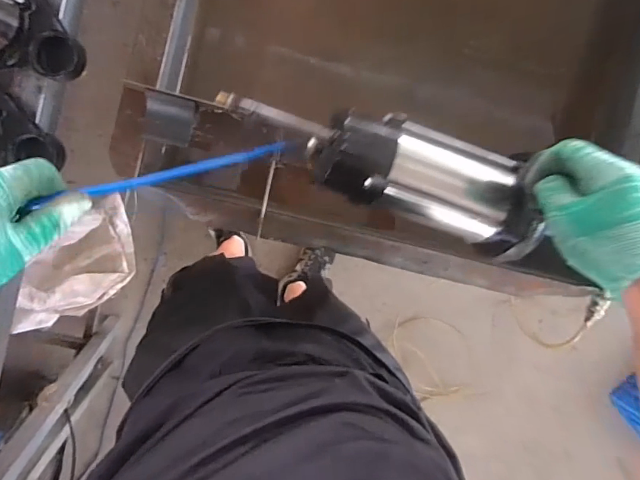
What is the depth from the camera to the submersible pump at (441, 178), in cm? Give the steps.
Edges: (313, 139), (543, 232)
Physical size across the line of sight ≈ 27.2 cm
Apparent size = √((543 - 313)² + (232 - 139)²) = 248 px
Focal length ≈ 420 px
Depth = focal length · physical size / apparent size = 420 · 27.2 / 248 = 46.1 cm
